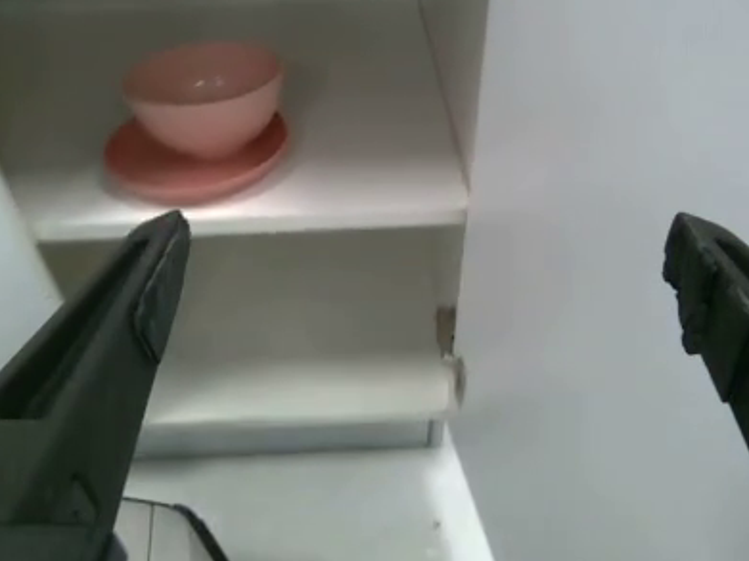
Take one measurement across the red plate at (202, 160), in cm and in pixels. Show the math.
Real size ≈ 15.3 cm
Opposite edges: (106, 163), (280, 158)
Size in pixels = √((280 − 106)² + (163 − 158)²) = 174 px
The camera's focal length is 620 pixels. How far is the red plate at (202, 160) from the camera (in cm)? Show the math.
Distance = focal length × real size ÷ size in pixels = 620 × 15.3 ÷ 174 = 54.5 cm
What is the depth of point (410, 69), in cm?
64.0
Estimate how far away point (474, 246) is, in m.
0.52
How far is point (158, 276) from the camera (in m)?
0.10
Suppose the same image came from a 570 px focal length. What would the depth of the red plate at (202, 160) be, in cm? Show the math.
Distance = focal length × real size ÷ size in pixels = 570 × 15.3 ÷ 174 = 50.1 cm
